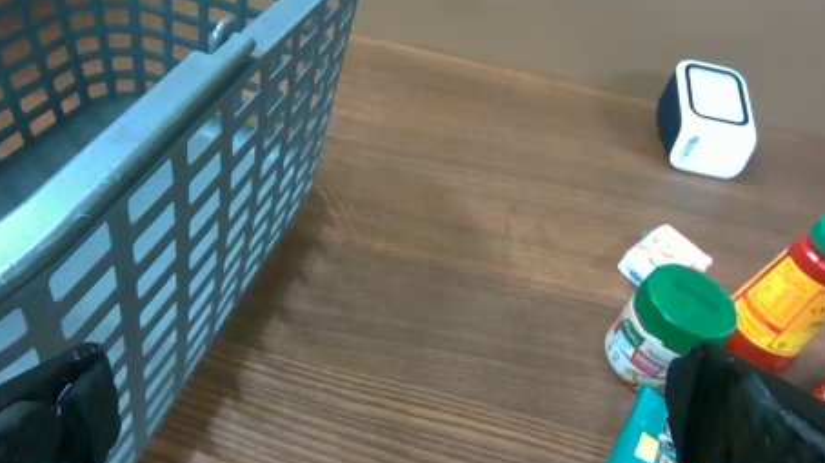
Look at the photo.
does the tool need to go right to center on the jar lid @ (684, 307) yes
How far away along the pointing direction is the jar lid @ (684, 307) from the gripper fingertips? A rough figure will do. about 26 cm
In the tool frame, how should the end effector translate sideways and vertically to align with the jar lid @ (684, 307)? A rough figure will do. 20 cm right; 20 cm down
